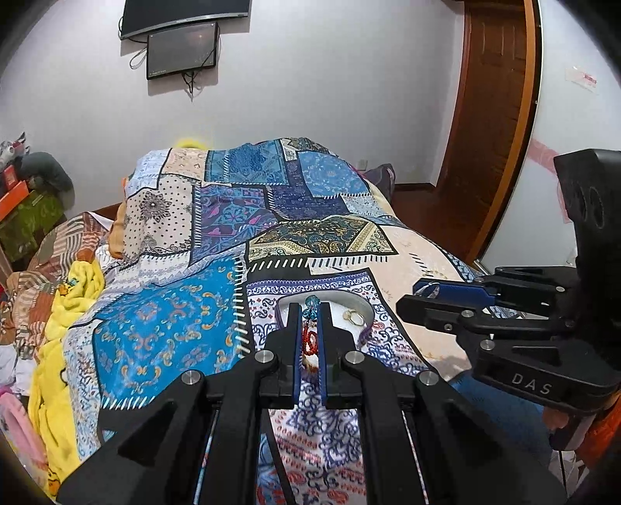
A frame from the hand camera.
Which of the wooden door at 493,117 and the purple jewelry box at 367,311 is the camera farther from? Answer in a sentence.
Measured from the camera, the farther of the wooden door at 493,117 and the purple jewelry box at 367,311 is the wooden door.
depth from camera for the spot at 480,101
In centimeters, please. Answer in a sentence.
The spot at 480,101 has a depth from the camera of 125.5 cm.
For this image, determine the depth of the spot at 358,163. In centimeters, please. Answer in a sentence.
The range from the camera to the spot at 358,163 is 172.7 cm.
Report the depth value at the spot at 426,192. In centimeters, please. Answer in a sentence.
The spot at 426,192 appears at a camera distance of 204.2 cm.
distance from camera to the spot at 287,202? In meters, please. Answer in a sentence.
From where the picture was taken, the spot at 287,202 is about 0.630 m away.
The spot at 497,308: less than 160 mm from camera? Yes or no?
no
